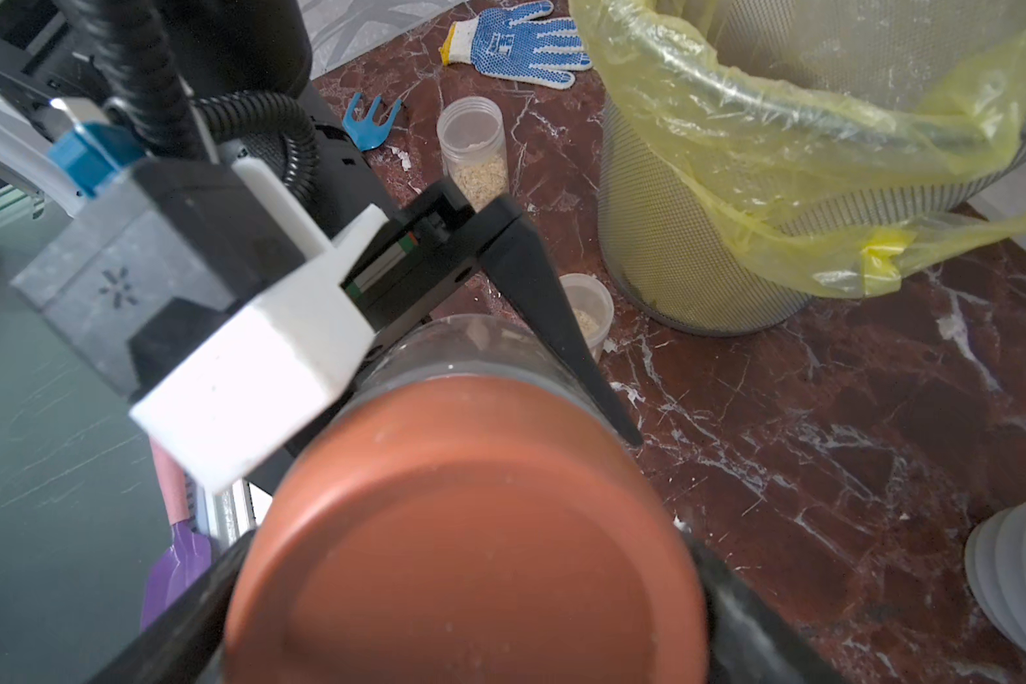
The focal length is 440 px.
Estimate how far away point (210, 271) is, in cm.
6.6
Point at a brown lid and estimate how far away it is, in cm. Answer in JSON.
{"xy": [469, 546], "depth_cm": 6.8}
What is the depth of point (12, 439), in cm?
52.6
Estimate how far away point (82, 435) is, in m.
0.51
